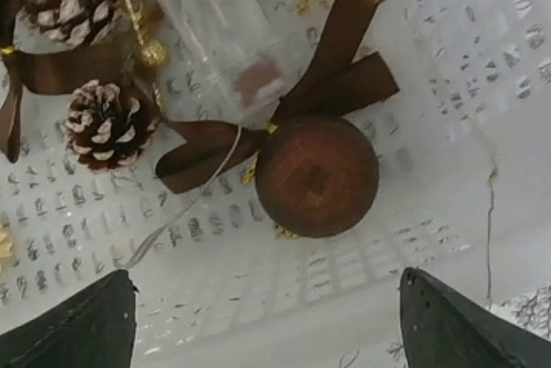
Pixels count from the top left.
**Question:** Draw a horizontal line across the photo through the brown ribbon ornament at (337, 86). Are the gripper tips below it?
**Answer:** yep

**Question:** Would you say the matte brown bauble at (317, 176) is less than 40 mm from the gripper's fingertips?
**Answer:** nope

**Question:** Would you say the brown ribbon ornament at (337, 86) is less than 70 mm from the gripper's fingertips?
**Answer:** nope

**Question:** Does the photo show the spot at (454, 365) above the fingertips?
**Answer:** nope

